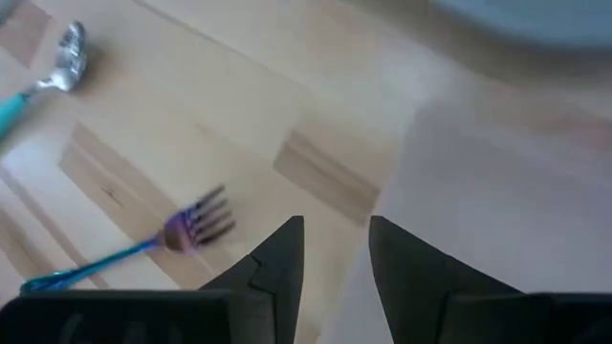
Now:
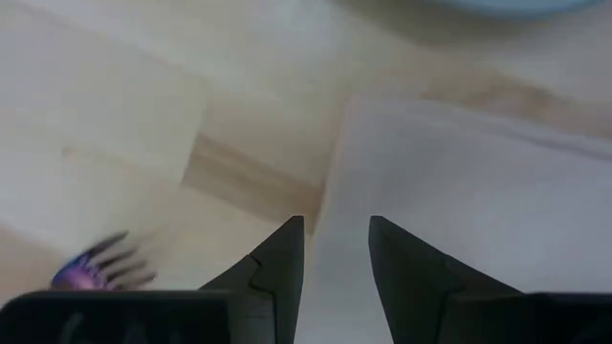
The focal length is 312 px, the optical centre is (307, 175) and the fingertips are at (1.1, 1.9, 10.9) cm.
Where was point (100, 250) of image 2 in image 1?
[203, 203]
